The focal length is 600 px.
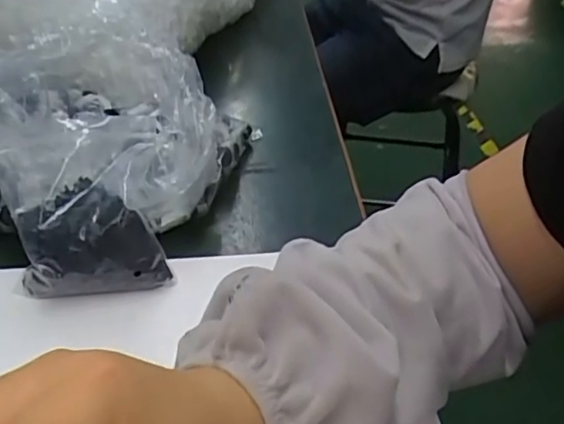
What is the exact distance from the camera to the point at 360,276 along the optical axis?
27.9 cm

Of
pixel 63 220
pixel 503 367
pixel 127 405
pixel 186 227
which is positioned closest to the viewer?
pixel 127 405

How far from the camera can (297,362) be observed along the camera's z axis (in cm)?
22.8

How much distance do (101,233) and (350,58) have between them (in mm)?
838

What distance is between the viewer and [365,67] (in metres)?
1.103

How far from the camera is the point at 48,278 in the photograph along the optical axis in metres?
0.355

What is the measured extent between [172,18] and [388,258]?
383 mm

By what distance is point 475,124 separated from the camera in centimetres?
190.3

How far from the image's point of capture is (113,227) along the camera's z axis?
0.354 metres

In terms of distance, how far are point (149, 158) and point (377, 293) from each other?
0.195 metres

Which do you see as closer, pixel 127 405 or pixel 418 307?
pixel 127 405

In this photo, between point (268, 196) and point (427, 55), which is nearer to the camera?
point (268, 196)

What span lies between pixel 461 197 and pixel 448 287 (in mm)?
62

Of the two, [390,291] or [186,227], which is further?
[186,227]

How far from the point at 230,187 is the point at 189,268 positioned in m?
0.095

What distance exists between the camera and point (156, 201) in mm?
400

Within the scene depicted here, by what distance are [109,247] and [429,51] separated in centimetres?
87.5

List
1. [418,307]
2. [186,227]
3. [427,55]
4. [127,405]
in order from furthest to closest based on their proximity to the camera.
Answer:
[427,55]
[186,227]
[418,307]
[127,405]

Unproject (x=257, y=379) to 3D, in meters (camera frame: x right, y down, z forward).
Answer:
(-0.009, 0.062, 0.222)

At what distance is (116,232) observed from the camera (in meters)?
0.355

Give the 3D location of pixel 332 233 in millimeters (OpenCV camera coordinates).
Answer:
(38, 16, 449)

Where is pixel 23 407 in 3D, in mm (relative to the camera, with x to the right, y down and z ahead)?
(-72, 54, 165)

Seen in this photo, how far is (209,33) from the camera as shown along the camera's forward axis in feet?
2.195
